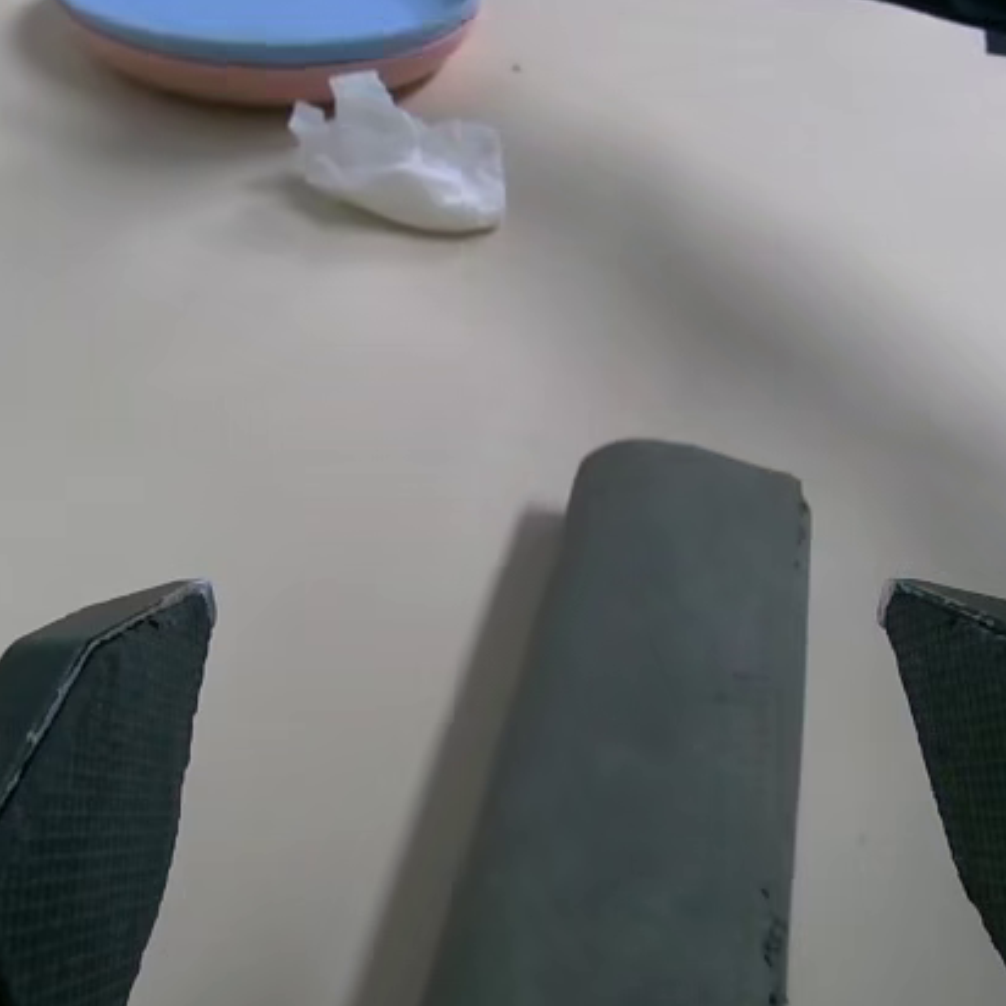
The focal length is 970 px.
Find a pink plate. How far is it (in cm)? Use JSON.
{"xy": [255, 76], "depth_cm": 37.4}
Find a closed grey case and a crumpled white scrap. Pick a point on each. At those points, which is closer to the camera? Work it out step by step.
Closed grey case: at (645, 775), depth ≈ 16.8 cm
Crumpled white scrap: at (394, 162), depth ≈ 33.3 cm
Compare the depths: 16.8 < 33.3
Closer to the camera: closed grey case
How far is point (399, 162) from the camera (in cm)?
33.3
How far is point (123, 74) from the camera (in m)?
0.415
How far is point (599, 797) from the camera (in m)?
0.166
